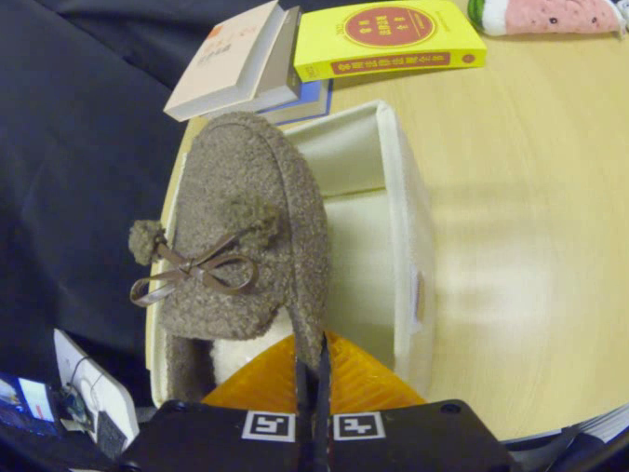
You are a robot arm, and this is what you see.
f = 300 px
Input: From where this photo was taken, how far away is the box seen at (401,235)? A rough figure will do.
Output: 15 centimeters
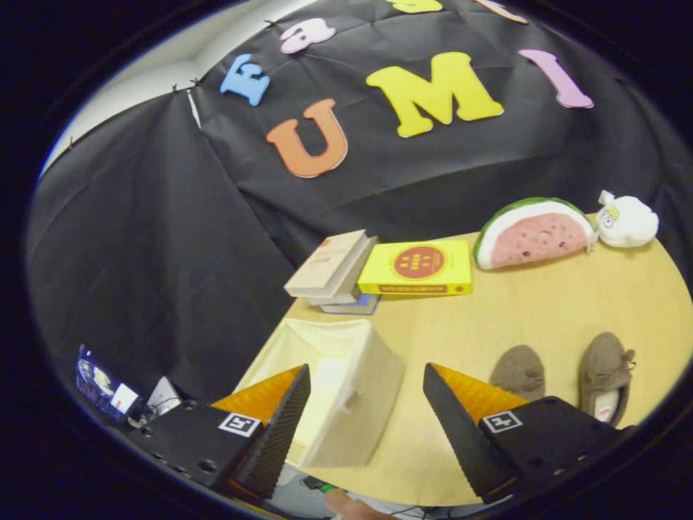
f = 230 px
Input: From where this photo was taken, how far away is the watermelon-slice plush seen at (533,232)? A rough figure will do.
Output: 37 centimeters
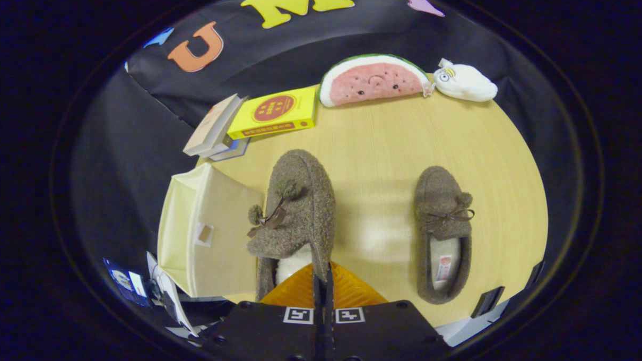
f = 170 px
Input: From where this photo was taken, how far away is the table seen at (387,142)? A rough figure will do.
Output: 34 centimeters
